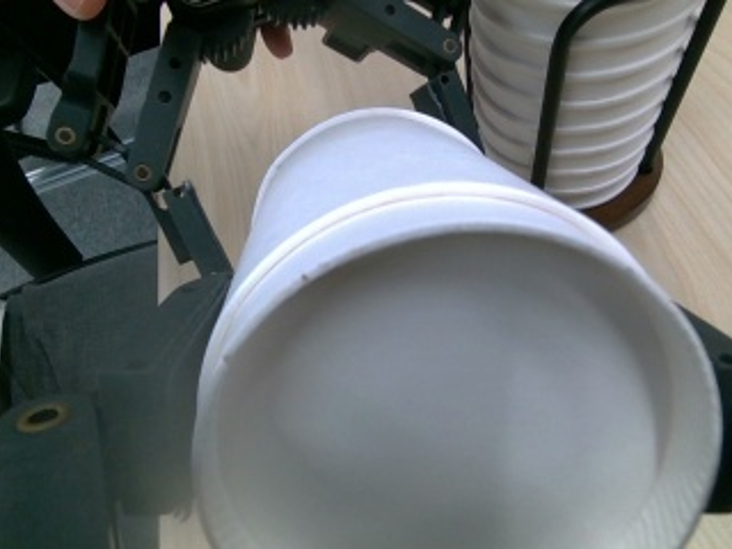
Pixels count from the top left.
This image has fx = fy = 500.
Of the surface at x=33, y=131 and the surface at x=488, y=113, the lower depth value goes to the surface at x=488, y=113.
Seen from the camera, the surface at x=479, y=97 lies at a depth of 23.2 cm.
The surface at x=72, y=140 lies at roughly 14.8 cm from the camera.
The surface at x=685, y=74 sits 20.6 cm from the camera.
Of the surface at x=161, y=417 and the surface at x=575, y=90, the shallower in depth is the surface at x=161, y=417.
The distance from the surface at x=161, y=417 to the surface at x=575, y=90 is 19.0 cm.
